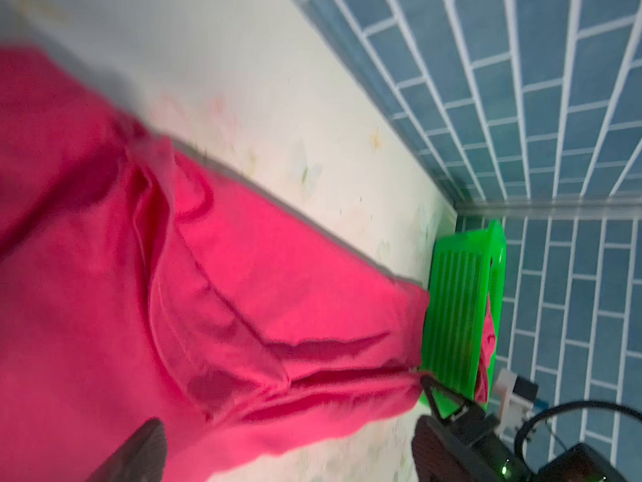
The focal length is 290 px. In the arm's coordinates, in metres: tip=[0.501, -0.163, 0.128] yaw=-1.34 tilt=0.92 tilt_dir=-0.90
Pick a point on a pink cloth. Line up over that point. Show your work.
Pink cloth: at (101, 291)
Where the gripper would land: (149, 351)
Offset right in the image ≈ -0.017 m
Offset up in the image ≈ 0.032 m
Image right, in the arm's axes = (cos(yaw), sin(yaw)) = (cos(-1.34), sin(-1.34)) = (0.229, -0.973)
Image up, in the arm's axes = (-sin(yaw), cos(yaw)) = (0.973, 0.229)
Move = offset right · image right + offset up · image up = -0.017 · (0.229, -0.973) + 0.032 · (0.973, 0.229) = (0.027, 0.024) m
Target = tip + move = (0.501, -0.163) + (0.027, 0.024) = (0.528, -0.139) m
Length of the move = √(0.027² + 0.024²) = 0.036 m
Lined up before the move (within 0.02 m)? 0.036 ≥ 0.02, so no
